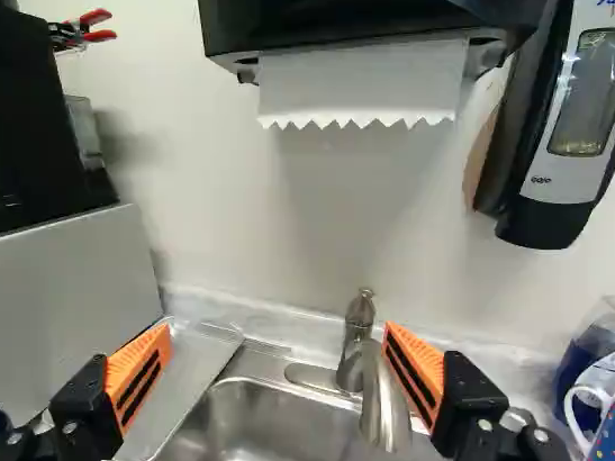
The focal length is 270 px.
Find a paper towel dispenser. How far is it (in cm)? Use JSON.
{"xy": [365, 20], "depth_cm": 20.2}
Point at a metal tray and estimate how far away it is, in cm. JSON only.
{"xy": [180, 398], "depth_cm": 46.9}
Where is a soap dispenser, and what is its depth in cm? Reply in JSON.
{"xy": [568, 121], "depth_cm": 26.6}
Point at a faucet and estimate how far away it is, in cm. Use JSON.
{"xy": [382, 405], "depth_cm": 25.6}
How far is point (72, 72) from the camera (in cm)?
54.2
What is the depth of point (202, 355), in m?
0.56
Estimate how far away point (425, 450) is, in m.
0.42
